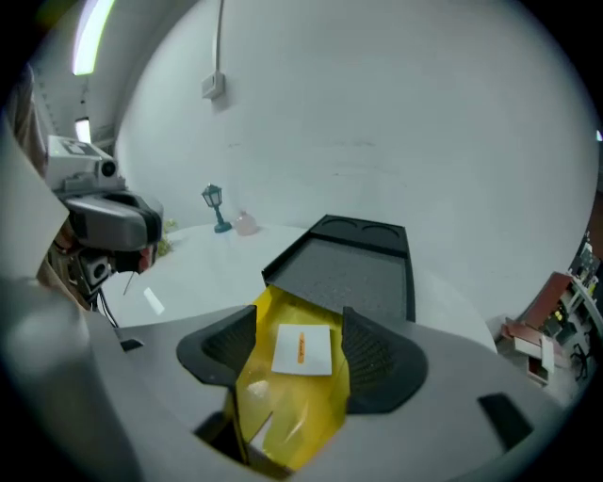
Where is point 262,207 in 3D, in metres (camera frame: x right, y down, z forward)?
(-0.160, -0.123, 0.533)

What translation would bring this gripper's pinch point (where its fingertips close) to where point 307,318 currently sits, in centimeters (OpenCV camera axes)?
(1.3, 7.4, 10.3)

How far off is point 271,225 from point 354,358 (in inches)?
20.11

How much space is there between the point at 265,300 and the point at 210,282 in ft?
0.573

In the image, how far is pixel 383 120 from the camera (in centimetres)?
26.7

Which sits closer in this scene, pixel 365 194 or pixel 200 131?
pixel 365 194

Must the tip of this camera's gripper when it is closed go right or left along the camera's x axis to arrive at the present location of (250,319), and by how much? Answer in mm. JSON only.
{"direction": "left", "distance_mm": 27}

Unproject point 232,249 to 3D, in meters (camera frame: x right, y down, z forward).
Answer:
(-0.218, 0.033, 0.407)

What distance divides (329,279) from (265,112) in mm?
512

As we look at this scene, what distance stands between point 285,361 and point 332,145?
47.3 centimetres

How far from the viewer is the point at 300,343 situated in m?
0.168

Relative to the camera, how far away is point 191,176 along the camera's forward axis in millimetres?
605

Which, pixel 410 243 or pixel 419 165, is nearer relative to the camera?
pixel 419 165

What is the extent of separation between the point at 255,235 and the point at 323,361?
41.7cm

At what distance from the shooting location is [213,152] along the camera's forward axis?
0.492 m

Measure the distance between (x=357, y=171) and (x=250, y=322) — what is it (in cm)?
41.1

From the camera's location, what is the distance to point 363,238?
10.66 inches

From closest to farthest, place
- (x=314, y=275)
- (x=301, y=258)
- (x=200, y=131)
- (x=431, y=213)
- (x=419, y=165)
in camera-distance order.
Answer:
(x=314, y=275) < (x=301, y=258) < (x=419, y=165) < (x=431, y=213) < (x=200, y=131)

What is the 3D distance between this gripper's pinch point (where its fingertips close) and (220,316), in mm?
59

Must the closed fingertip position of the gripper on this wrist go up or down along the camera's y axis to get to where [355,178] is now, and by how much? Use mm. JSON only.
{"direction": "up", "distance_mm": 224}

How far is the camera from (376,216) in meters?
0.397

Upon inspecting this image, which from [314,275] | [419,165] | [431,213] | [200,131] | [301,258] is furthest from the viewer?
[200,131]

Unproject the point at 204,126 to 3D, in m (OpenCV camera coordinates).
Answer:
(-0.426, -0.486, 0.442)

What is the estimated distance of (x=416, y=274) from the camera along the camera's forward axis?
0.270 m

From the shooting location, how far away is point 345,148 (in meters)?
0.340

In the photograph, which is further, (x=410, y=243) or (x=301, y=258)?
(x=410, y=243)

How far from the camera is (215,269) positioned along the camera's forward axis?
12.94 inches
